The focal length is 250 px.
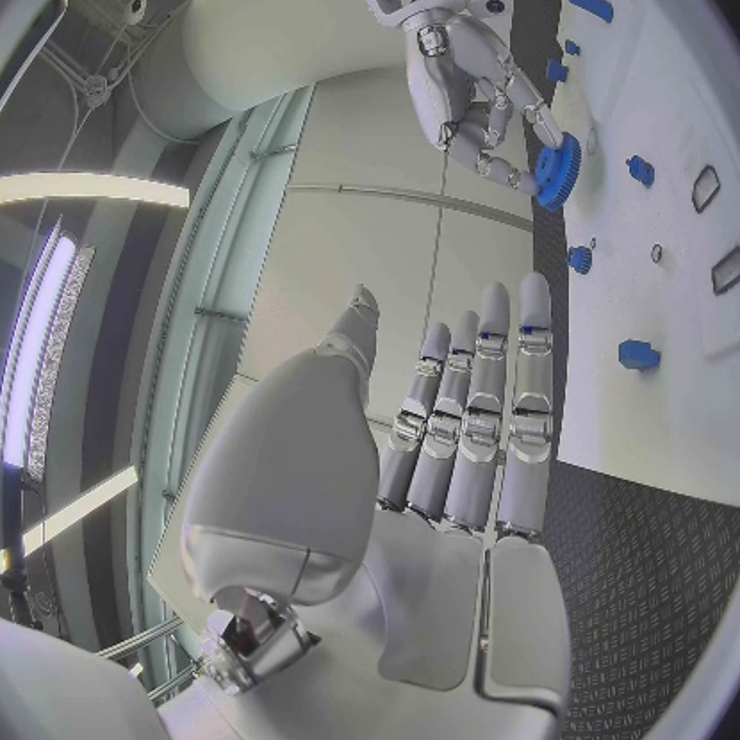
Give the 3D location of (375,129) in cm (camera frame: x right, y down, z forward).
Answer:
(4.3, -106.3, 109.7)

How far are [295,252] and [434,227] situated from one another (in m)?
0.697

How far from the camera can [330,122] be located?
1.160 m

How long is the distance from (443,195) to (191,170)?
229.1 cm

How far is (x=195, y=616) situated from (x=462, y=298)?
159.2cm

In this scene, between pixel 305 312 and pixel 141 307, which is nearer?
pixel 305 312

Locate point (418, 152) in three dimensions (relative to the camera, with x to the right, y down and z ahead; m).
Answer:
(0.255, -0.883, 1.041)

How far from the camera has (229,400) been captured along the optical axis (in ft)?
3.585

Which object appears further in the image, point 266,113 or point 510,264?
point 266,113

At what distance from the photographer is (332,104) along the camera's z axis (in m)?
1.164

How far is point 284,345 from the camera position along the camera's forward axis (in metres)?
1.146

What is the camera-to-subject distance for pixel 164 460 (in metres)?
1.762

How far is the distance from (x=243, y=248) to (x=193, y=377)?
104.1 cm

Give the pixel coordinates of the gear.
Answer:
[557,173]

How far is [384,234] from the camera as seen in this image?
107.3 centimetres

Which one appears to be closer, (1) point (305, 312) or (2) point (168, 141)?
(1) point (305, 312)

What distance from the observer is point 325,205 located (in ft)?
3.753

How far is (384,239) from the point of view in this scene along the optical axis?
42.20 inches
